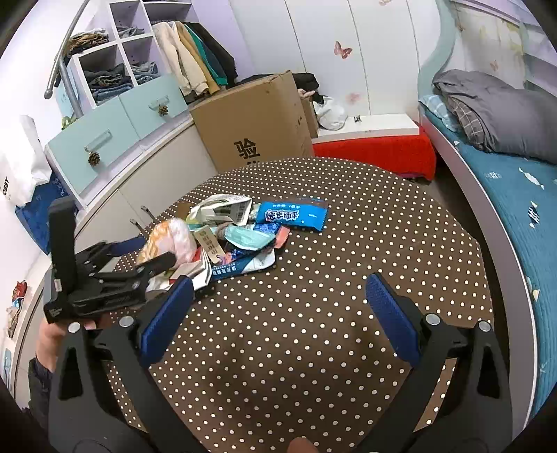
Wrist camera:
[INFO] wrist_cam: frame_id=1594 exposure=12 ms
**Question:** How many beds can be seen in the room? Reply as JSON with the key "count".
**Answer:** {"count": 1}

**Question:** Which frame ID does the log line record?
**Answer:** Frame 1594

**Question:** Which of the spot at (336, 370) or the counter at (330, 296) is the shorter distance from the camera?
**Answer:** The spot at (336, 370) is nearer.

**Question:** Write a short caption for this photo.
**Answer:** A black gripper reaches towards a pile of colourful packets in a room with open clothes shelves.

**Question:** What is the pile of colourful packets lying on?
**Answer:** The packets are lying on a brown cloth with pale polka dots.

